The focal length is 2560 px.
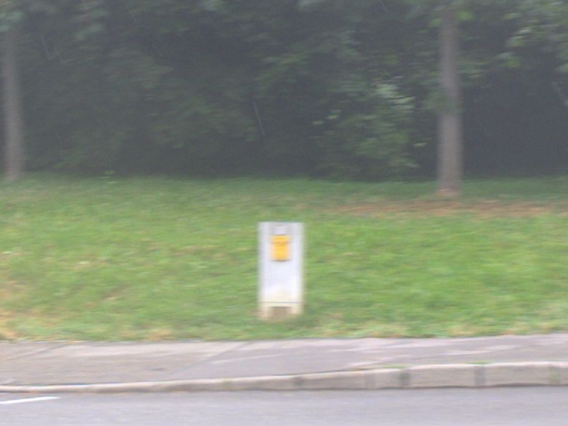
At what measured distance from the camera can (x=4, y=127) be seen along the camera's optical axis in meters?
38.3

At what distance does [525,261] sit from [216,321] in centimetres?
306

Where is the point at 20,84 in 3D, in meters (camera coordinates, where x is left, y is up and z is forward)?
(3.49, 1.69, 33.77)

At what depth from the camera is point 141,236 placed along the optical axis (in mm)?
24837

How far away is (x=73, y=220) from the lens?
87.5ft

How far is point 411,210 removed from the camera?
26887 millimetres

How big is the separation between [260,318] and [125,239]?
2988 millimetres

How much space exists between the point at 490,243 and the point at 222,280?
8.41 feet

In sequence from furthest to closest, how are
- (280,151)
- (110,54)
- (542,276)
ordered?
(280,151) > (110,54) > (542,276)

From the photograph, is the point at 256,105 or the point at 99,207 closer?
the point at 99,207

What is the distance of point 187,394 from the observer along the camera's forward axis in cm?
1829

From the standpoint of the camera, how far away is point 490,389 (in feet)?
58.7

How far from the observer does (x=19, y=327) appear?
22662 mm

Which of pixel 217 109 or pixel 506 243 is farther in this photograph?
pixel 217 109

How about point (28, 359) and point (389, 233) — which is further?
point (389, 233)

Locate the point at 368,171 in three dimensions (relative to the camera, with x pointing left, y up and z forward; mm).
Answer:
(-1086, 526, 32875)

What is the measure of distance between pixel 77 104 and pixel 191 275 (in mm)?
10826

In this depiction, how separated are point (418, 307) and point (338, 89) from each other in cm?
1114

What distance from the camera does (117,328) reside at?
22.1m

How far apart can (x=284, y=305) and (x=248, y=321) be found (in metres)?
0.36

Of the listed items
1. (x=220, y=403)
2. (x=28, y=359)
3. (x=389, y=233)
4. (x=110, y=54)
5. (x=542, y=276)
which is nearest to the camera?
(x=220, y=403)

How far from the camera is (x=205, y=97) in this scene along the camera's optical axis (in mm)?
33422

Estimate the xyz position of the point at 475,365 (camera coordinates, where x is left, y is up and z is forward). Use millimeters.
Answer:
(-1392, -1098, 18613)
